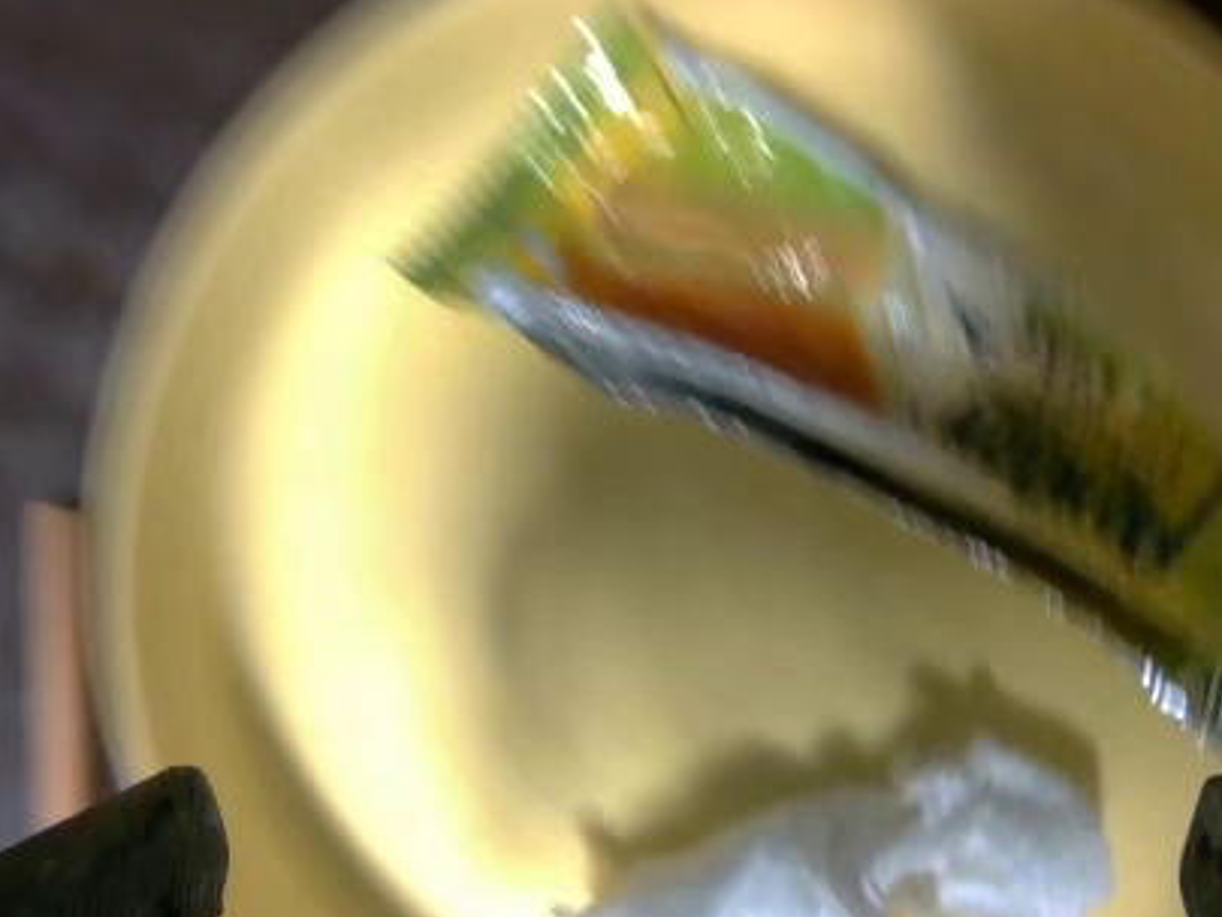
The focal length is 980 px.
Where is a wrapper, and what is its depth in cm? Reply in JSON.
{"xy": [683, 236], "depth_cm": 13.9}
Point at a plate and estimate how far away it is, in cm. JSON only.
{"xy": [508, 625], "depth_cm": 14.7}
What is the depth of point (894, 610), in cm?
15.3
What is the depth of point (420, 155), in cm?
13.9
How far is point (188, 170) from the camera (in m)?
0.153
